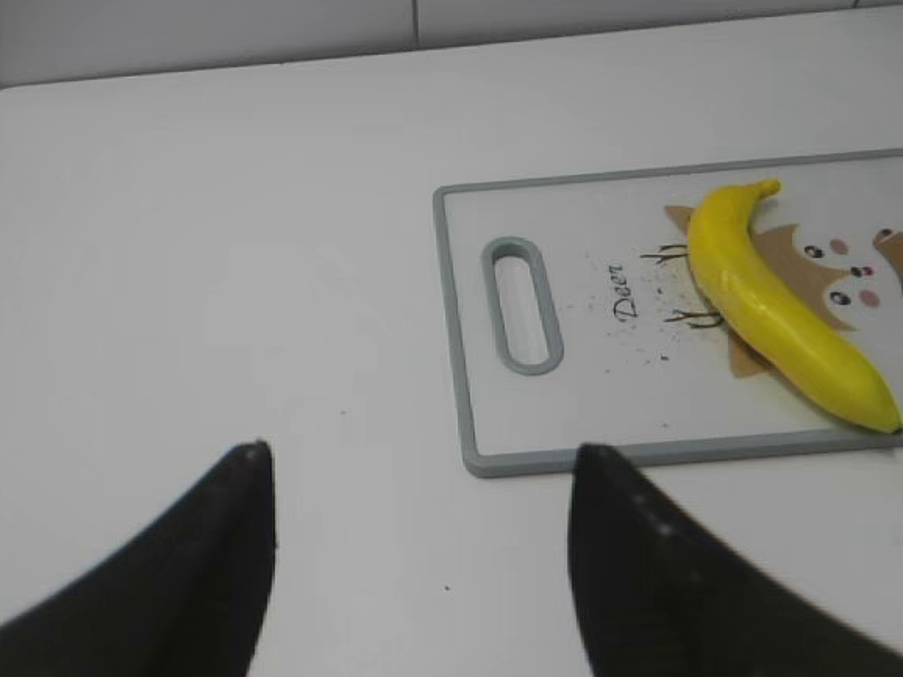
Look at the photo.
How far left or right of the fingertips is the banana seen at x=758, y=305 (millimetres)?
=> Right: 193 millimetres.
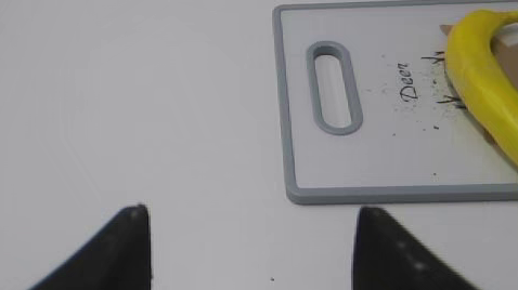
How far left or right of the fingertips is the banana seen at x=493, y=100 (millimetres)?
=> Right: 189 millimetres.
